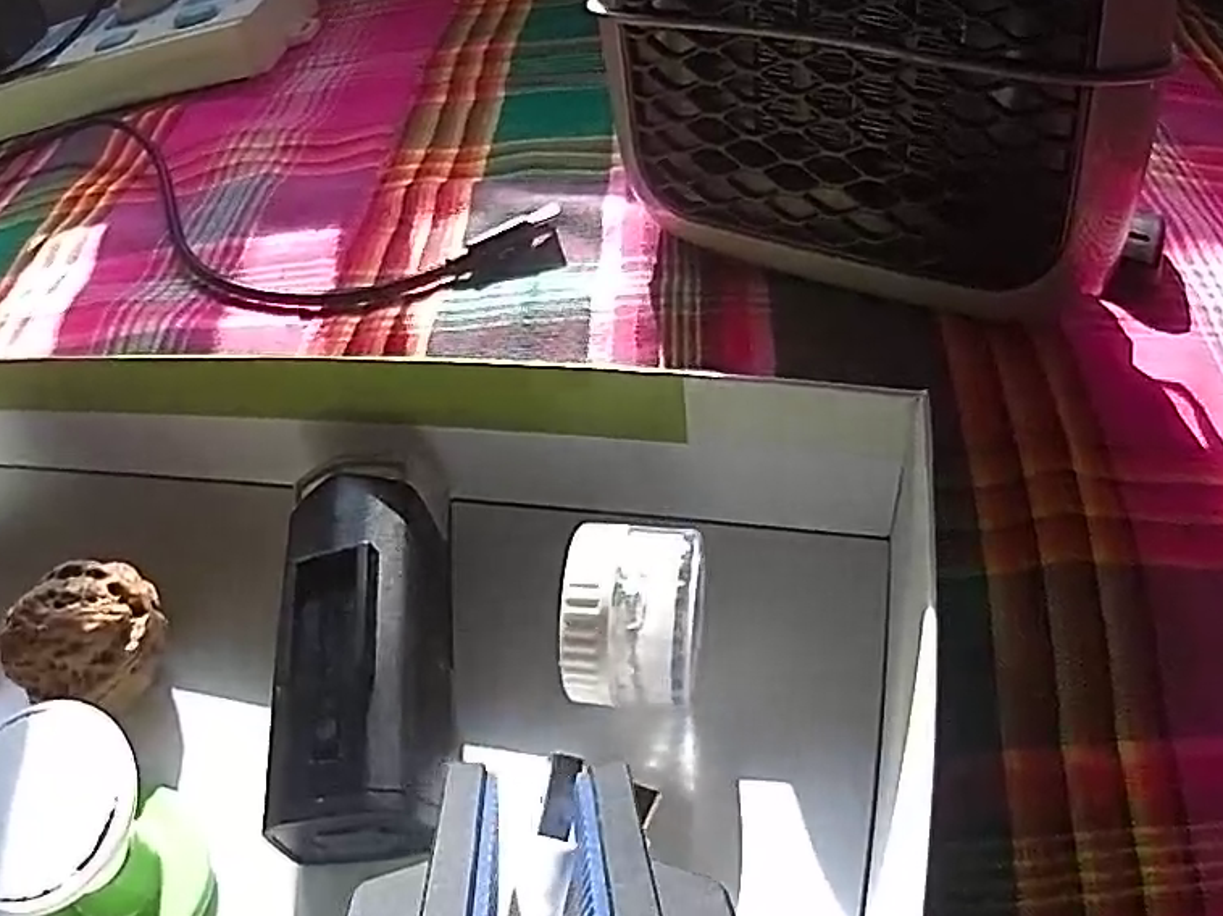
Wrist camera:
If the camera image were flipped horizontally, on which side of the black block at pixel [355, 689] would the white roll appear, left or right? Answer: Left.
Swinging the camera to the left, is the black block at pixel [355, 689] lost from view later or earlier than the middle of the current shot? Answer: Later.
